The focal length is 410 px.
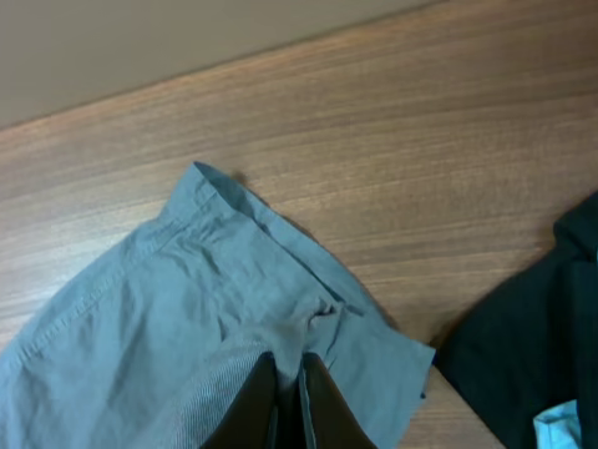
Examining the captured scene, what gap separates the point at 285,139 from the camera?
0.38m

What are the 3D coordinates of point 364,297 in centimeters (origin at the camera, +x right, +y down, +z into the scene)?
(5.2, 5.8, 32.5)

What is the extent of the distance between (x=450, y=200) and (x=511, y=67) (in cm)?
12.9

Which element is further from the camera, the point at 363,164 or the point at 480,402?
the point at 363,164

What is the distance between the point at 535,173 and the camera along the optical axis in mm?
322

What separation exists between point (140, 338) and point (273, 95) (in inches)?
10.47

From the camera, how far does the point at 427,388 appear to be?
301 millimetres

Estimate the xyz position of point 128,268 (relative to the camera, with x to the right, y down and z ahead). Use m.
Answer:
(-0.165, 0.043, 0.386)

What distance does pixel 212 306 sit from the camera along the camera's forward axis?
0.36 metres

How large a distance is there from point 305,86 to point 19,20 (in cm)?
25.6

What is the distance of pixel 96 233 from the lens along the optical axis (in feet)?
1.34

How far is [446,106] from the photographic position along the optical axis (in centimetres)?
35.3

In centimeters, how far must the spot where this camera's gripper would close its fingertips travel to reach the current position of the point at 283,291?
25.4

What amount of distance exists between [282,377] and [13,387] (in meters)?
0.42

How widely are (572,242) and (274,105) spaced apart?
0.28 meters

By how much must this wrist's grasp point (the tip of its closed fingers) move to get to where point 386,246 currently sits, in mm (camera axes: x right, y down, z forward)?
(75, -17, 240)

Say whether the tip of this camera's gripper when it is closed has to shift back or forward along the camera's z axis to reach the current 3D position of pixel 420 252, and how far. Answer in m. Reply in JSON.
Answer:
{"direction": "forward", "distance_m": 0.233}

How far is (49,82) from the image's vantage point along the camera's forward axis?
41.5cm

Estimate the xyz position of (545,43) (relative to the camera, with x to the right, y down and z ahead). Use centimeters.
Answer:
(20.9, -15.4, 34.6)

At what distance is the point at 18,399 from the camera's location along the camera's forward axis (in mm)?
374

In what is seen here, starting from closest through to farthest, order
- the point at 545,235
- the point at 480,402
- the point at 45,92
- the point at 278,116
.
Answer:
the point at 480,402 → the point at 545,235 → the point at 278,116 → the point at 45,92

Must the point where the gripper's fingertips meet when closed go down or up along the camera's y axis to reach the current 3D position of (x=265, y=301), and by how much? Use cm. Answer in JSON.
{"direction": "down", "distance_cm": 3.2}

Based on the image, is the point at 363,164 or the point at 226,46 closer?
the point at 363,164

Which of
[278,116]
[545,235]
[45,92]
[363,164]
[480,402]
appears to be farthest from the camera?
[45,92]

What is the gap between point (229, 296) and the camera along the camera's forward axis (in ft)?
1.18

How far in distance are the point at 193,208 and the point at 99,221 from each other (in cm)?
11.1

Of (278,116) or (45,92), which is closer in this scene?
(278,116)
